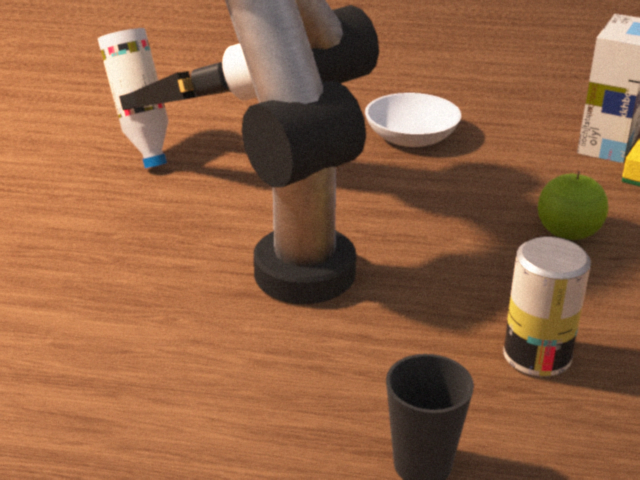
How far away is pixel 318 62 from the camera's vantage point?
1.026m

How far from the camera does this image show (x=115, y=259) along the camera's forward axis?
3.452 feet

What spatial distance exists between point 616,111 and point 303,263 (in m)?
0.510

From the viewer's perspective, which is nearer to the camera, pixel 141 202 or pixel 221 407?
pixel 221 407

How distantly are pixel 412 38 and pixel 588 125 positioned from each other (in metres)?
0.485

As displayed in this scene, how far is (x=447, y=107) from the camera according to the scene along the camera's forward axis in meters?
1.323

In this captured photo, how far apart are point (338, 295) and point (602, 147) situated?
48.4 cm

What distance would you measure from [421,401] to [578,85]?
0.844 meters

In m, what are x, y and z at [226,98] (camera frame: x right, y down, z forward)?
(-0.144, -0.218, 1.423)

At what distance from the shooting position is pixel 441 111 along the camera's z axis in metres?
1.330

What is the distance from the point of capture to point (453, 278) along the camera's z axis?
1.022 metres

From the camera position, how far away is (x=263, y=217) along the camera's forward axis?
1.129m

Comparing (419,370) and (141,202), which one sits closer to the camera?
(419,370)

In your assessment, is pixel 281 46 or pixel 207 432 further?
pixel 281 46

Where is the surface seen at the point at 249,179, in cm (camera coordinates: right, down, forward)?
(-9.2, -7.9, 120.9)

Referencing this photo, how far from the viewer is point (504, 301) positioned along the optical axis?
0.987 m

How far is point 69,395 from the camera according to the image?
0.863 m
